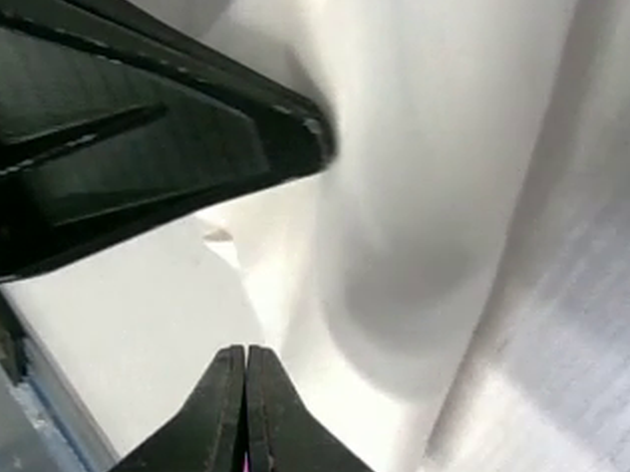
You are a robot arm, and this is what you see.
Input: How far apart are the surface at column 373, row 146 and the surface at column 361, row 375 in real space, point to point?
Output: roughly 6.6 centimetres
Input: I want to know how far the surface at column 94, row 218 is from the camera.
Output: roughly 17.0 centimetres
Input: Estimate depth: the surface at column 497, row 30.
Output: roughly 13.2 centimetres
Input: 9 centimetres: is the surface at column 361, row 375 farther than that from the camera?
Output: yes
